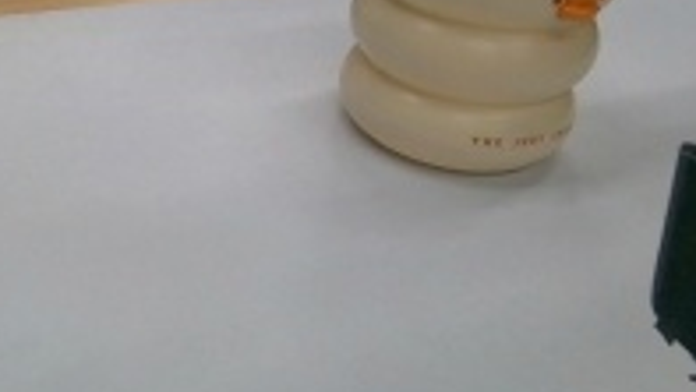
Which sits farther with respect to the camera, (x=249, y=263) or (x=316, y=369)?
(x=249, y=263)

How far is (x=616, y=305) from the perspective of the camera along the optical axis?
0.280m

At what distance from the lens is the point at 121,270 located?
9.88 inches

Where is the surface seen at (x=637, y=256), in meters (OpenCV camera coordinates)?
(0.104, 0.021, 0.306)

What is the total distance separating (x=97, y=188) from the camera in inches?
11.21

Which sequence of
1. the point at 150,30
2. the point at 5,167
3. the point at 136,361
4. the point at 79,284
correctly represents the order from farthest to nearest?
1. the point at 150,30
2. the point at 5,167
3. the point at 79,284
4. the point at 136,361

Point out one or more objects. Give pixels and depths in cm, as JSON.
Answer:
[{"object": "cup", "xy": [478, 30], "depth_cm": 30.0}]

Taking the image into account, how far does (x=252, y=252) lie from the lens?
0.270 meters

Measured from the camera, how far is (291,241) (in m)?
0.278

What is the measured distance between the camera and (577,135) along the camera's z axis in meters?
0.379

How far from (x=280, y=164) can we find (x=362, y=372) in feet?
0.365

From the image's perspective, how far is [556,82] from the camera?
0.316 meters

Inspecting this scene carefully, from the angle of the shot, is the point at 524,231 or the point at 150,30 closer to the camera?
the point at 524,231

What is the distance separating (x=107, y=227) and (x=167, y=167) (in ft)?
0.148

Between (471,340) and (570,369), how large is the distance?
0.097ft

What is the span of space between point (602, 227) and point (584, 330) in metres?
0.063

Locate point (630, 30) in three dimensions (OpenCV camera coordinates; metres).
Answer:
(0.173, -0.105, 0.505)

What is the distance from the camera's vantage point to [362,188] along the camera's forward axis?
0.314 meters
